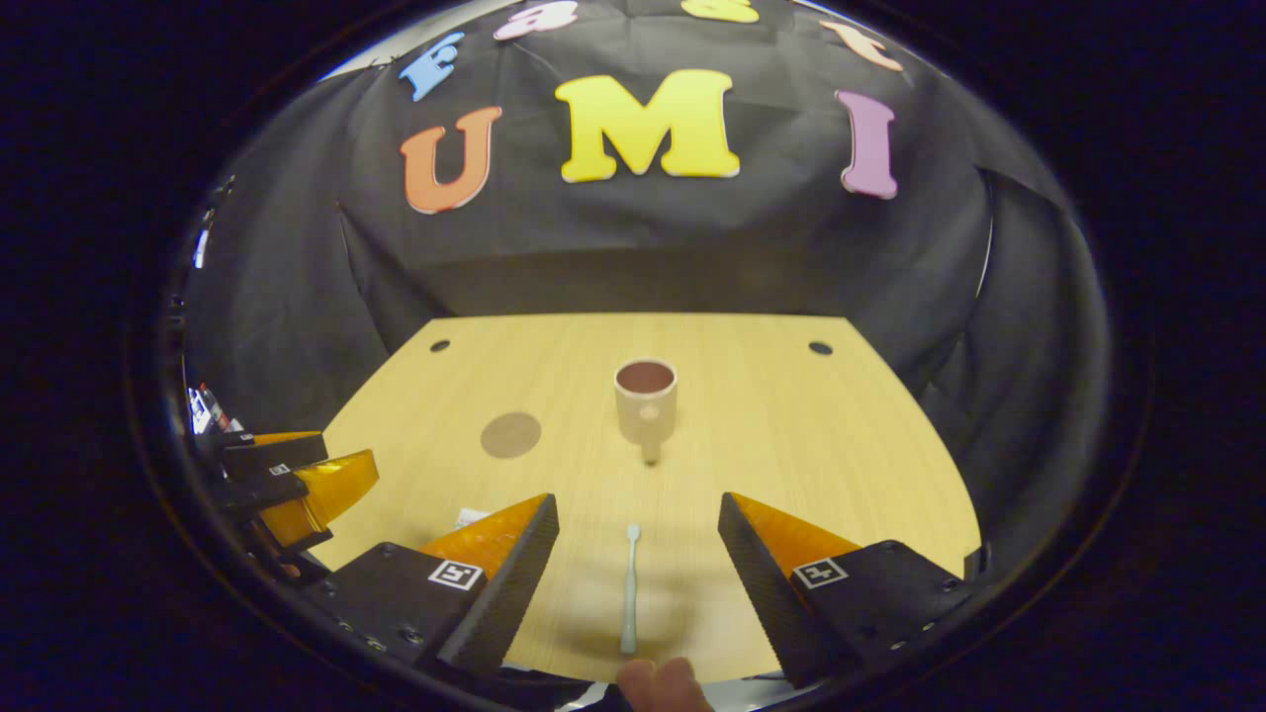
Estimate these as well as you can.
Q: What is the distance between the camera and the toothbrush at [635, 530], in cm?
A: 30.5 centimeters.
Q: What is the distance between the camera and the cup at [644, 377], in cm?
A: 43.1 centimeters.
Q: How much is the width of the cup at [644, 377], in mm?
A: 70 millimeters.
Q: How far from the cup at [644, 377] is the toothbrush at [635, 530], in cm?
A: 22.5 centimeters.
